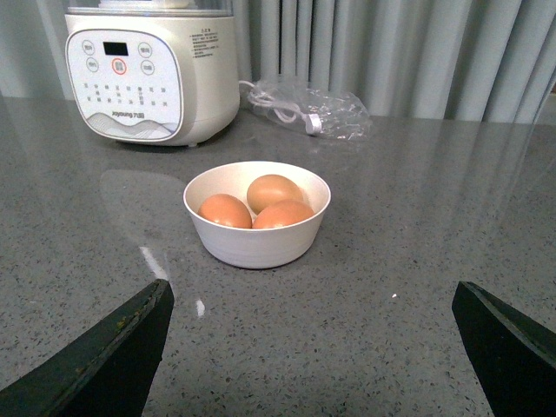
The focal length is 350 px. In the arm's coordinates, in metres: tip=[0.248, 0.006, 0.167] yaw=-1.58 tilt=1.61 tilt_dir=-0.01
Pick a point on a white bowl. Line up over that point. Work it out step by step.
White bowl: pixel (246, 248)
Going straight down, the gripper lands: below the picture
Error right in the picture ~ -0.033 m
Error up in the picture ~ 0.132 m
Picture right, in the arm's axes = (cos(yaw), sin(yaw)) = (cos(-1.58), sin(-1.58)) = (-0.009, -1.000)
Picture up, in the arm's axes = (-sin(yaw), cos(yaw)) = (1.000, -0.009)
Move = error right * picture right + error up * picture up = -0.033 * (-0.009, -1.000) + 0.132 * (1.000, -0.009) = (0.132, 0.032) m
New position = tip + move = (0.248, 0.006) + (0.132, 0.032) = (0.380, 0.038) m
Length of the move = sqrt(0.132**2 + 0.032**2) = 0.136 m
Lined up already (within 0.02 m)? 0.136 >= 0.02, so no
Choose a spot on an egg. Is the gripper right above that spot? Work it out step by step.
Egg: pixel (222, 208)
Going straight down, the gripper lands: below the picture
Error right in the picture ~ -0.053 m
Error up in the picture ~ 0.163 m
Picture right, in the arm's axes = (cos(yaw), sin(yaw)) = (cos(-1.58), sin(-1.58)) = (-0.009, -1.000)
Picture up, in the arm's axes = (-sin(yaw), cos(yaw)) = (1.000, -0.009)
Move = error right * picture right + error up * picture up = -0.053 * (-0.009, -1.000) + 0.163 * (1.000, -0.009) = (0.163, 0.052) m
New position = tip + move = (0.248, 0.006) + (0.163, 0.052) = (0.411, 0.058) m
Length of the move = sqrt(0.163**2 + 0.052**2) = 0.171 m
Lined up (within 0.02 m)? 0.171 >= 0.02, so no
